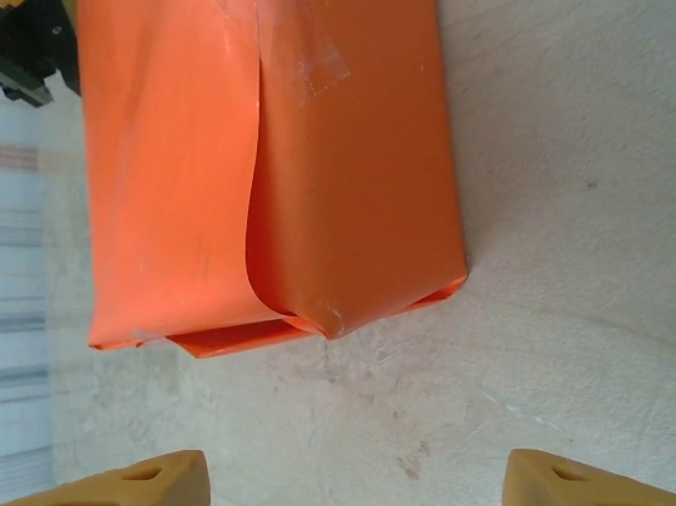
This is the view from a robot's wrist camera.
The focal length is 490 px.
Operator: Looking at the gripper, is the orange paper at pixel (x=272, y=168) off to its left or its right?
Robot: left
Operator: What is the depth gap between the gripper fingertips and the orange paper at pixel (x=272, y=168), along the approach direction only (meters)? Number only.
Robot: 0.038
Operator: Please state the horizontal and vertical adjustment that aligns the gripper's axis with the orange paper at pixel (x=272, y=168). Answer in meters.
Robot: left 0.019, up 0.049
